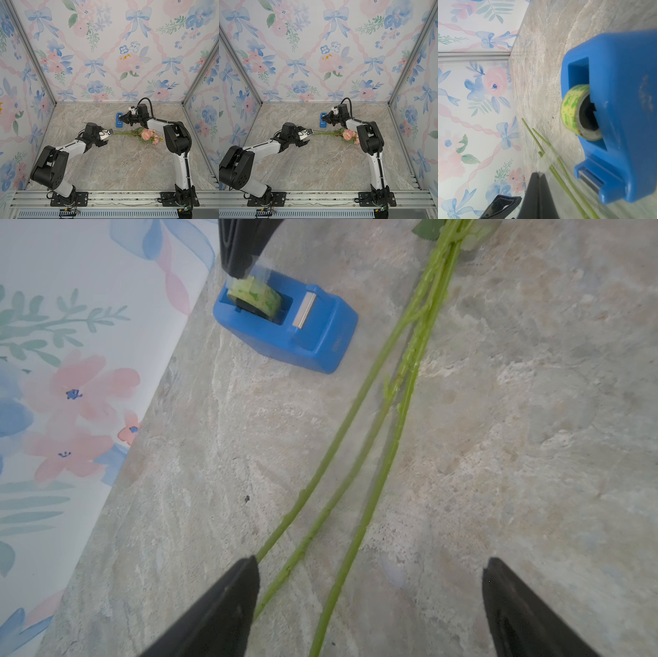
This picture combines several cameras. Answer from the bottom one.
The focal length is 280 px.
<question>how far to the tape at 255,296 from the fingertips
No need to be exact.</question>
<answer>approximately 19 centimeters</answer>
